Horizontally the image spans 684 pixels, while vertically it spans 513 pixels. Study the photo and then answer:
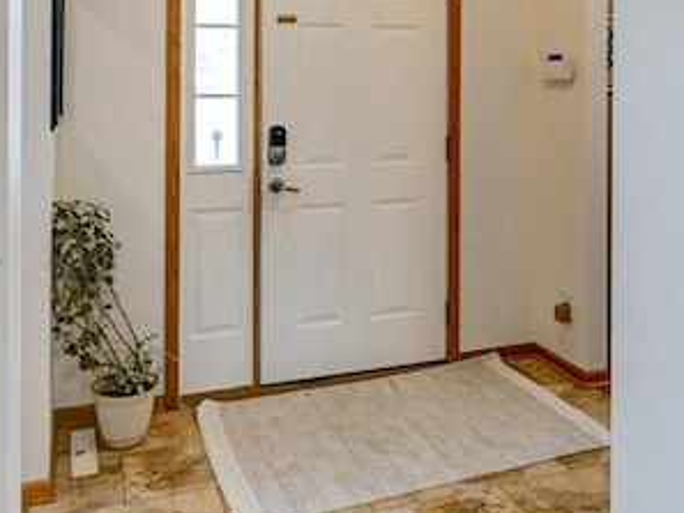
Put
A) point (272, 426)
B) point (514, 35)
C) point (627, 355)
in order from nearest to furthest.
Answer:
point (627, 355) < point (272, 426) < point (514, 35)

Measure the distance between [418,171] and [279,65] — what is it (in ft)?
2.82

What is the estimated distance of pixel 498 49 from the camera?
12.1 ft

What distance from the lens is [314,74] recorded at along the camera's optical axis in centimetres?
338

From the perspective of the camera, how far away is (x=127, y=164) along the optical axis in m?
3.10

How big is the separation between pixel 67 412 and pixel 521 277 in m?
2.27

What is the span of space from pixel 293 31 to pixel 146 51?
671mm

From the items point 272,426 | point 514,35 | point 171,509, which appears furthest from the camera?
point 514,35

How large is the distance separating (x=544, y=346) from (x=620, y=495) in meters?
2.53

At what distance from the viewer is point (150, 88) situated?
3.09 m

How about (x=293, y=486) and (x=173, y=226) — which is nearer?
(x=293, y=486)

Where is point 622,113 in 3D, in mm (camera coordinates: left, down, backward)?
(-497, -255, -1310)

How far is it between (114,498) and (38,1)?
1.62m

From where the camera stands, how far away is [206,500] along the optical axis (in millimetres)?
2521

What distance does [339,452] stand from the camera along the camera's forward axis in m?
2.86

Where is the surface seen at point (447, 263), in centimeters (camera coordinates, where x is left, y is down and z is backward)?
(-53, 3, -376)

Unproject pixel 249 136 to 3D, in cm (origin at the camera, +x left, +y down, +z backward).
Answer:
(41, -54, -331)

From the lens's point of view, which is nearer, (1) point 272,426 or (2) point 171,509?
(2) point 171,509

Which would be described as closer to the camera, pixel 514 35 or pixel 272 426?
pixel 272 426

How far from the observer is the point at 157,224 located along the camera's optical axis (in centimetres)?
319

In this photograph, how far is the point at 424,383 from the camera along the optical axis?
3.52m

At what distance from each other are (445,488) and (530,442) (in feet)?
1.62

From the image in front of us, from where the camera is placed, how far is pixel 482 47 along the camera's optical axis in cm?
366
